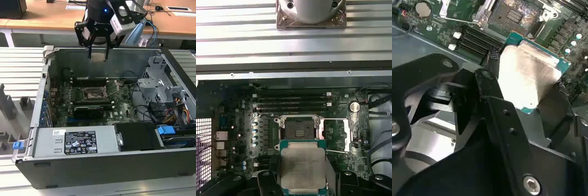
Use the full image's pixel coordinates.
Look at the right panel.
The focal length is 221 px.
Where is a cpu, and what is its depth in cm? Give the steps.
Location: (524, 76)
Endpoints: (500, 56), (548, 89)
Size in pixels = √((548 − 500)² + (89 − 56)²) = 58 px
Real size ≈ 3.9 cm
Depth = focal length × real size / size in pixels = 221 × 3.9 / 58 = 14.9 cm
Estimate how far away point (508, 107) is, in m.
0.090
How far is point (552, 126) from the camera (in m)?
0.129
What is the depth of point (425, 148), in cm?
37.5
